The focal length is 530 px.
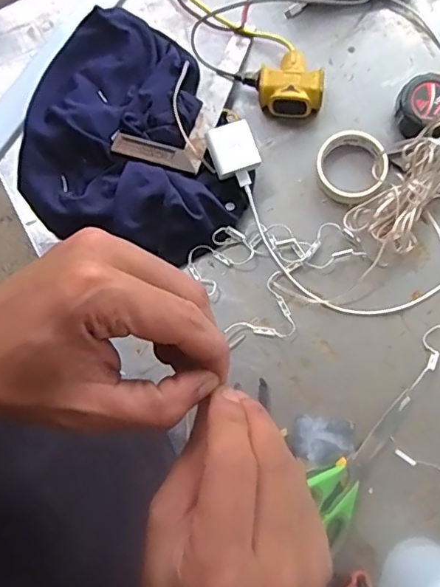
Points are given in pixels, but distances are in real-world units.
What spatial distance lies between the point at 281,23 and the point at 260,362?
48.1 centimetres

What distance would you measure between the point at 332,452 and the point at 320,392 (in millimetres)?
71

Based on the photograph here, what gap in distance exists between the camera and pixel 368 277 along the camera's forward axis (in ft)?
2.135

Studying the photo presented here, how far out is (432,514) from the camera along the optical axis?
591 millimetres

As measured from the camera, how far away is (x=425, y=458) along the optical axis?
1.957 ft

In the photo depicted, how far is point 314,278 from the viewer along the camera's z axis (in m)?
0.656

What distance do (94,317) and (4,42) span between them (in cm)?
73.7

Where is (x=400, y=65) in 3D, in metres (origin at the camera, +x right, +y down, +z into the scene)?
(0.248, -0.313, 0.702)

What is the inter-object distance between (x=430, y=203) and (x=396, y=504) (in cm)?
36.8

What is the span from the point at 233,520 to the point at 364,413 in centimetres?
44.7

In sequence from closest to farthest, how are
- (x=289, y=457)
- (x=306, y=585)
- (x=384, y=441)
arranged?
(x=306, y=585)
(x=289, y=457)
(x=384, y=441)

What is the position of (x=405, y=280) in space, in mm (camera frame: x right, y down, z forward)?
(234, -16, 645)

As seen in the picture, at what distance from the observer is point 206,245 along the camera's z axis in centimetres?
67.9

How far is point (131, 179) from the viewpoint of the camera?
668mm

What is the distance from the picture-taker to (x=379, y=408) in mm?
612

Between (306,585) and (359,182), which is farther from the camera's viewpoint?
(359,182)

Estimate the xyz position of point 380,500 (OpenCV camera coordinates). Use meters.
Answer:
(0.186, 0.240, 0.598)

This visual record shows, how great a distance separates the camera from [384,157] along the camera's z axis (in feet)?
2.151

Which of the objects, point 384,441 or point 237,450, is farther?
point 384,441

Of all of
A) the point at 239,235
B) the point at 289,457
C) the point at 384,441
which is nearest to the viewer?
the point at 289,457

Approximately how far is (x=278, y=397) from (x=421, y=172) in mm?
329

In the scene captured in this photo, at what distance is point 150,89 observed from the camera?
707 millimetres
